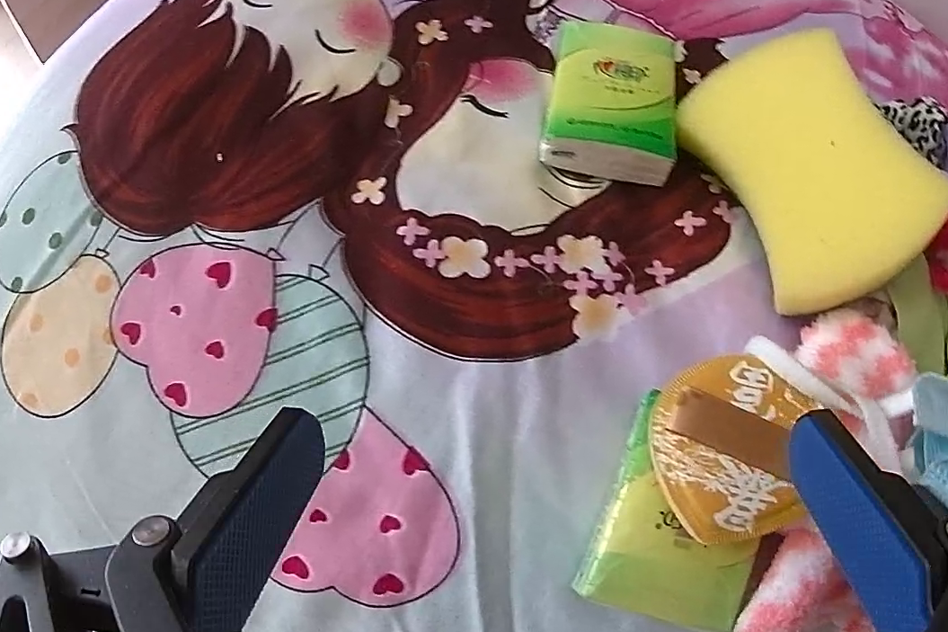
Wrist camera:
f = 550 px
If a robot cleared objects in order of distance from the camera, nearest first, would the round gold packet at [736, 473] be cleared before the green tissue pack?
(A) no (B) yes
(B) yes
Adding atmospheric haze in post, where far objects fade toward gray, which of the green tissue pack or the round gold packet at [736, 473] would keep more of its original color?
(A) the round gold packet (B) the green tissue pack
(A) the round gold packet
